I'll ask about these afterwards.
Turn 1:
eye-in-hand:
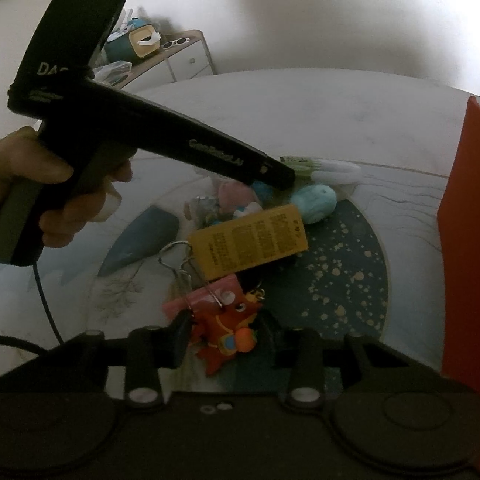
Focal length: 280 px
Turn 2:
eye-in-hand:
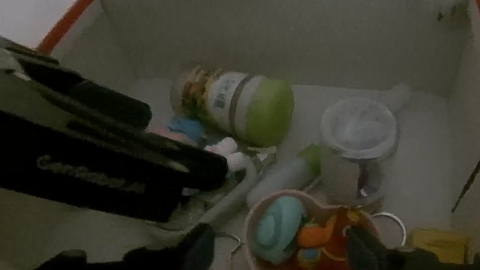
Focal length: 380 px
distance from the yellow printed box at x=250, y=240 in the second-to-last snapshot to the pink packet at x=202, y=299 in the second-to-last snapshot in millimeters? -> 42 mm.
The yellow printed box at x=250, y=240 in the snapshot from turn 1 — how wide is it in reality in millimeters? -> 28 mm.
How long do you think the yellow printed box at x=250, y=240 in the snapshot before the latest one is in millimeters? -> 67 mm.
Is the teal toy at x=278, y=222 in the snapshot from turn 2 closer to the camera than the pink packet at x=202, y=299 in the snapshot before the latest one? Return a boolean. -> False
